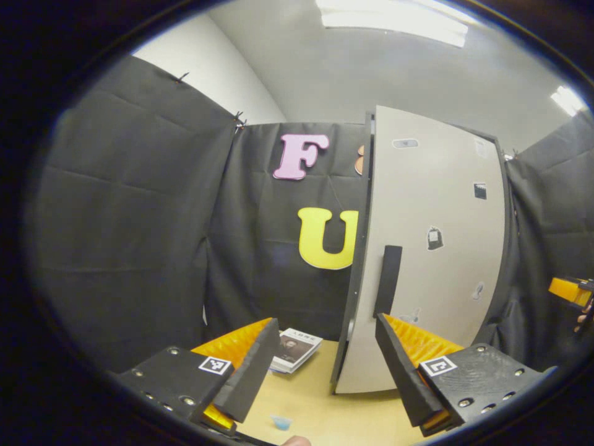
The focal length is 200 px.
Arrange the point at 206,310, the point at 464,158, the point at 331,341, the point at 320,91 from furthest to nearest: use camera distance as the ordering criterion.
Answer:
the point at 320,91 > the point at 206,310 > the point at 331,341 > the point at 464,158

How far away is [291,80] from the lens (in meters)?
2.01

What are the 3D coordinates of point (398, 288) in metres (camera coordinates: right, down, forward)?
(0.216, 0.162, 0.364)

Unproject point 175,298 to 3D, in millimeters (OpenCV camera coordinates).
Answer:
(-657, 430, 822)

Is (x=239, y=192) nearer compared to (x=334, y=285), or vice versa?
(x=334, y=285)

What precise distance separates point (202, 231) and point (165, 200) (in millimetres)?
300

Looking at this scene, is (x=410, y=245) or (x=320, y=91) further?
(x=320, y=91)

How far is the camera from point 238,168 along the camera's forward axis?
1112 millimetres

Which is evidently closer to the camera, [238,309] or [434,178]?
[434,178]

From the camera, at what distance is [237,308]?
0.98 meters

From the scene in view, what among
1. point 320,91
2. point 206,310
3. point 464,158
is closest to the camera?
point 464,158

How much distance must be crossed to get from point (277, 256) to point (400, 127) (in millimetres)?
827

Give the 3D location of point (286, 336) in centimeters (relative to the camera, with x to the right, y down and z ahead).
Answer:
(-6.5, 53.9, 71.2)

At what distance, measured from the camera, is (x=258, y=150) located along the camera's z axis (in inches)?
44.07

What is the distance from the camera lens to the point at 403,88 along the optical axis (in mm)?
1614

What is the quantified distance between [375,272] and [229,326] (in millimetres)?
998

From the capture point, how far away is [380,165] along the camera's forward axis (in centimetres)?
40.7

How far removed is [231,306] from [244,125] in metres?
1.31

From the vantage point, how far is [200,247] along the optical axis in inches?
39.90

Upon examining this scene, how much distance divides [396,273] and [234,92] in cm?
235.9

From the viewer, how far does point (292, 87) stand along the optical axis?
7.067 feet

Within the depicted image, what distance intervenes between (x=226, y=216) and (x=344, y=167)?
0.72 meters

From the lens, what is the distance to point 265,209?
3.401ft
